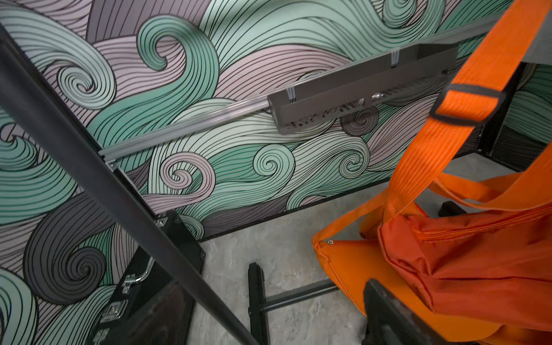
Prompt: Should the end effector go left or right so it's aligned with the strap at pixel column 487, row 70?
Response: Right

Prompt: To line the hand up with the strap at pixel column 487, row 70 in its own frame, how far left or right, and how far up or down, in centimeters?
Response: Right: 17.3 centimeters; up: 8.9 centimeters

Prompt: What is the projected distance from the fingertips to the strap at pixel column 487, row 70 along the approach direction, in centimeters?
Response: 11.3 centimeters

